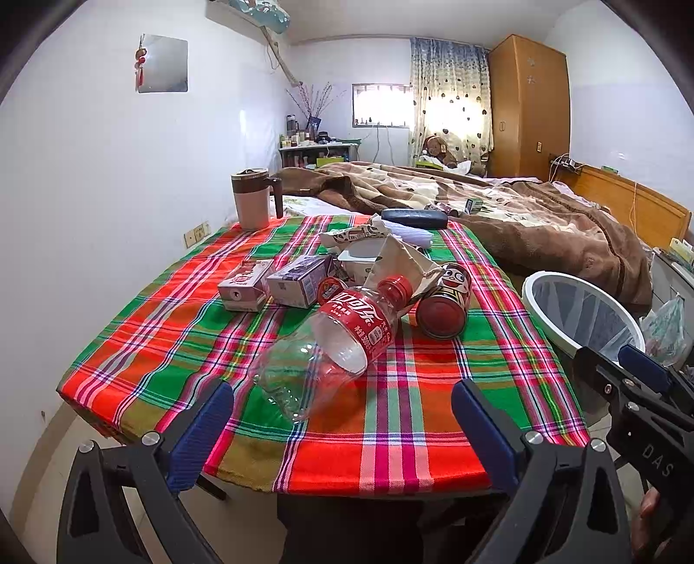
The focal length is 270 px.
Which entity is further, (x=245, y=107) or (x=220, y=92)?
(x=245, y=107)

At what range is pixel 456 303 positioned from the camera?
0.745 ft

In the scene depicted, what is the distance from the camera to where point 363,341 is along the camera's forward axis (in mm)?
182

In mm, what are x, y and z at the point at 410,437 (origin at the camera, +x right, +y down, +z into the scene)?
(46, 91, 162)

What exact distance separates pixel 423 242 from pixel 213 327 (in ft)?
1.122

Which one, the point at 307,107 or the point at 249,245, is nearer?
the point at 249,245

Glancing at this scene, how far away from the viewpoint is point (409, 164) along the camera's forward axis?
2.464m

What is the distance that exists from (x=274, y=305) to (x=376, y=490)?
0.237 metres

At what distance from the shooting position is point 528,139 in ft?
4.758

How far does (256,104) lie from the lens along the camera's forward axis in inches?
65.28

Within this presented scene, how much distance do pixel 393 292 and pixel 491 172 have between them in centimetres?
277.9

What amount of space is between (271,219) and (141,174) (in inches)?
36.06

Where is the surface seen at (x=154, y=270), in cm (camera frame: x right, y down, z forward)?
(-96.2, -17.4, 109.8)

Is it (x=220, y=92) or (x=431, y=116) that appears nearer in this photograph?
(x=220, y=92)

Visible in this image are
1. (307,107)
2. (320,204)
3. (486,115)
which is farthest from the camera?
(307,107)

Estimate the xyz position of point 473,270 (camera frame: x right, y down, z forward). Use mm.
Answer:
(196, -52, 367)

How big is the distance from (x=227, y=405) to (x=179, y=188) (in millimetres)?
1521

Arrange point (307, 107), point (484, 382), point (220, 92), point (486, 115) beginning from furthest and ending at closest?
point (307, 107)
point (486, 115)
point (220, 92)
point (484, 382)

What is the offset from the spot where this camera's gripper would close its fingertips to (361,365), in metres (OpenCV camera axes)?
(0.013, 0.008, 0.053)

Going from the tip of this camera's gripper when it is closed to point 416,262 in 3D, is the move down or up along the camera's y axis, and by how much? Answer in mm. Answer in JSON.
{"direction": "up", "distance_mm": 76}

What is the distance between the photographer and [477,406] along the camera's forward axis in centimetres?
8.3

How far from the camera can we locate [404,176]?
57.58 inches

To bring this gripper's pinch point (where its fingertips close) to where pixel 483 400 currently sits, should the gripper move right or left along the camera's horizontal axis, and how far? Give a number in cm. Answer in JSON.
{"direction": "right", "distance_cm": 5.2}

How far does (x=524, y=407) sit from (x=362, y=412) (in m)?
0.138

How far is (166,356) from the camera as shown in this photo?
0.760 feet

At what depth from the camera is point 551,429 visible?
0.150 meters

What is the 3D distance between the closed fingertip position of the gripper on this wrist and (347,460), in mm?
66
